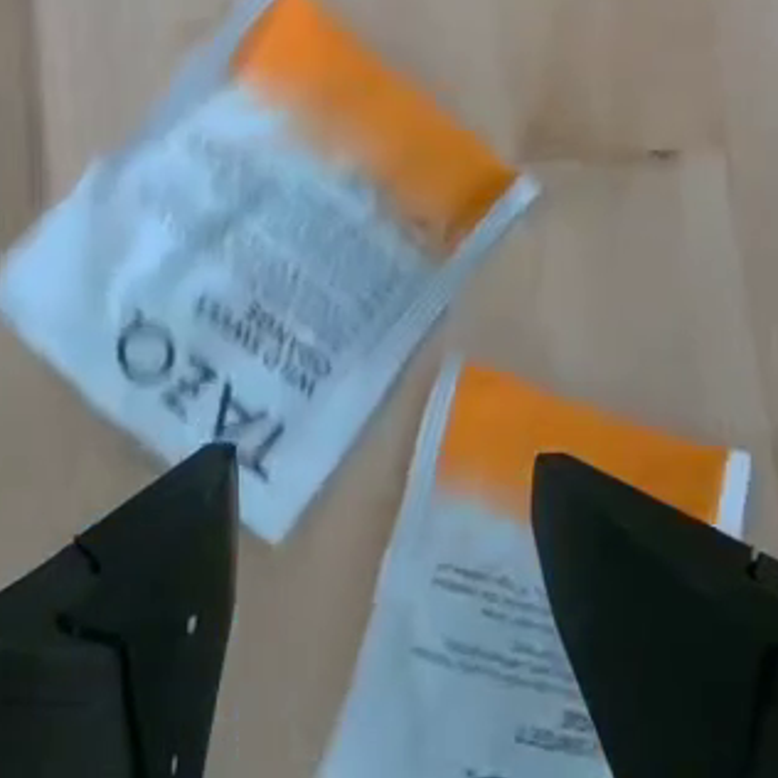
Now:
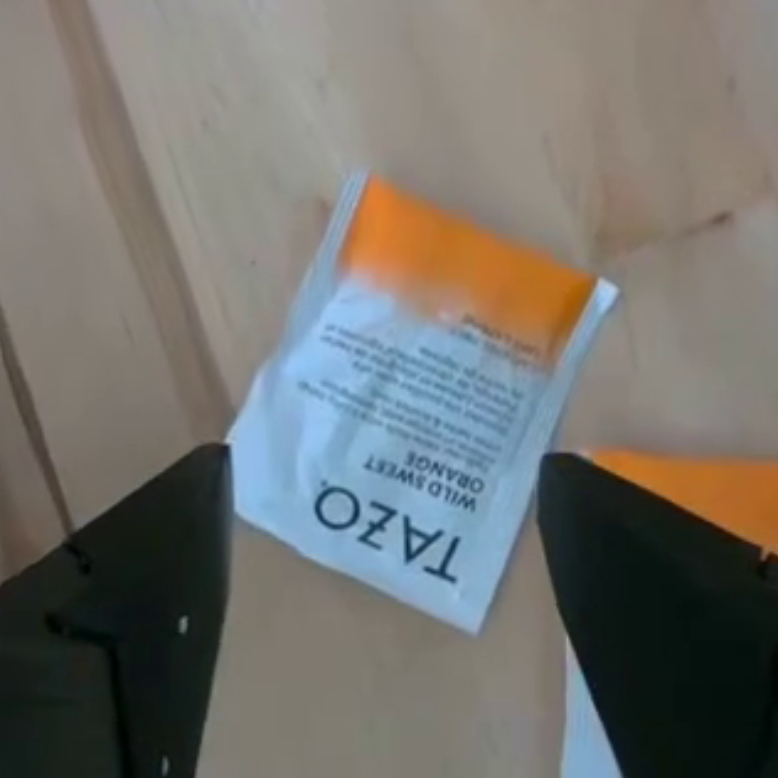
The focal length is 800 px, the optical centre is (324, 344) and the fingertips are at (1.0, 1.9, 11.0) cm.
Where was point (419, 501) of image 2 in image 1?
[249, 368]
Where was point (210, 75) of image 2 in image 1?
out of view
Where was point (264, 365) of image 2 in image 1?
[104, 155]
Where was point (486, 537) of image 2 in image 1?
[317, 432]
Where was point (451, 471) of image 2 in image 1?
[296, 341]
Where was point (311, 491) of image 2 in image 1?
[120, 321]
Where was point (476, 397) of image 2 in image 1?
[348, 263]
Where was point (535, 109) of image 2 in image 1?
out of view
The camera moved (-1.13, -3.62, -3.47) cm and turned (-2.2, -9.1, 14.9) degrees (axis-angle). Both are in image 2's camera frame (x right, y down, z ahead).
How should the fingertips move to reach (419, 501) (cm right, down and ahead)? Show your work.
In image 1: (249, 368)
Lens distortion: small
With the camera's turn undone = (249, 368) rotated by (2.2, 9.1, -14.9) degrees = (380, 340)
Parallax in y = 340 − 501 = -161 px
Pixels from centre = 340 − 344 = -4 px
Depth = (focal length × move down − pixels from centre × move ahead) ÷ parallax = (800 × (-3.62) − (-4) × (-3.47)) ÷ (-161) = (-2896 − 13.88) ÷ (-161) = -2909.88 ÷ (-161) = 18.1 cm
Right of the camera = (x − centre x) × depth ÷ focal length = (419 − 324) × 18.1 ÷ 800 = 2.1 cm
Down from the camera = (y − centre y) × depth ÷ focal length = (501 − 344) × 18.1 ÷ 800 = 3.6 cm
From the fingertips = (right, down, depth) − fingertips = (2.1, 3.6, 18.1) − (1.0, 1.9, 11.0) = (1.1, 1.7, 7.1) cm
Between the fingers? no
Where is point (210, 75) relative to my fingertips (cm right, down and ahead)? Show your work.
In image 1: out of view, so can't triangulate
Depth ≈ 19.1 cm
Right of the camera = (x − centre x) × depth ÷ focal length = (210 − 324) × 19.1 ÷ 800 = -2.7 cm
Down from the camera = (y − centre y) × depth ÷ focal length = (75 − 344) × 19.1 ÷ 800 = -6.4 cm
From the fingertips = (right, down, depth) − fingertips = (-2.7, -6.4, 19.1) − (1.0, 1.9, 11.0) = (-3.7, -8.3, 8.1) cm
Between the fingers? no
